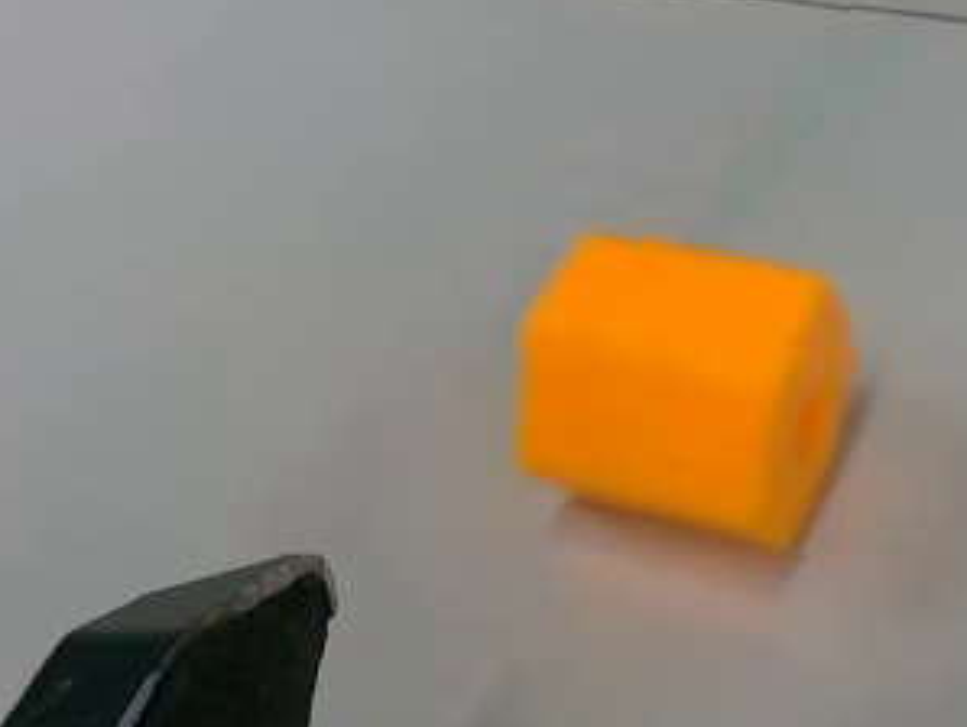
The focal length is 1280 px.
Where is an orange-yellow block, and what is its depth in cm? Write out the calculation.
Pixel: (686, 384)
Edge pixels: (648, 517), (721, 251)
Size in pixels = sqrt((721 - 648)**2 + (517 - 251)**2) = 276 px
True size ~ 2.9 cm
Distance from the camera = focal length * true size / size in pixels = 1280 * 2.9 / 276 = 13.4 cm
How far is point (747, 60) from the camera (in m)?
0.222
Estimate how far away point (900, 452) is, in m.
0.153
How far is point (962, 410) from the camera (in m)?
0.156
